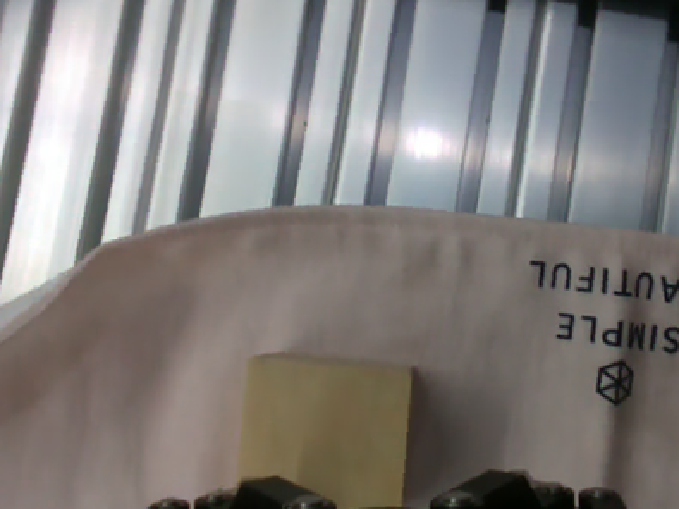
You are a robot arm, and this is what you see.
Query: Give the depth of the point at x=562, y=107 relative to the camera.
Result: 33.7cm
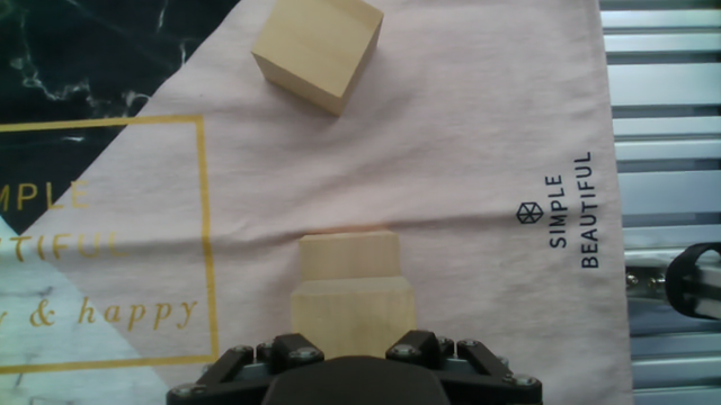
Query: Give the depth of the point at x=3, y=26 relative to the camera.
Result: 35.2cm
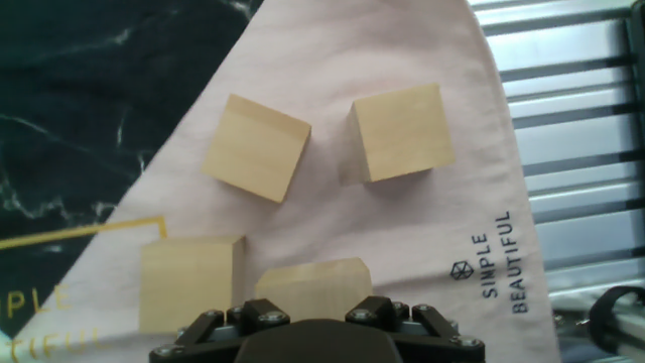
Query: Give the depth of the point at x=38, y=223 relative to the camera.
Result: 35.8cm
